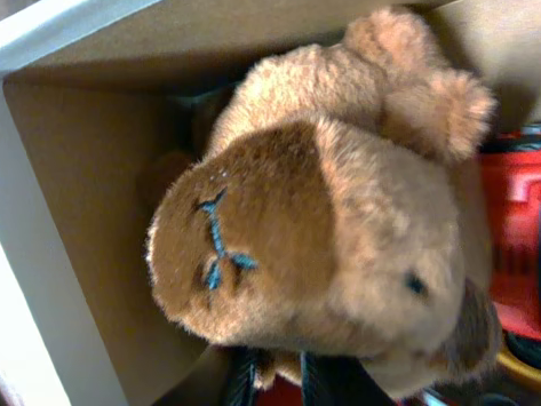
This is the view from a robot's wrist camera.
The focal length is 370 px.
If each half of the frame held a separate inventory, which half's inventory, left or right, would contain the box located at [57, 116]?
left
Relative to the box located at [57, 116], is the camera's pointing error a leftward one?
no
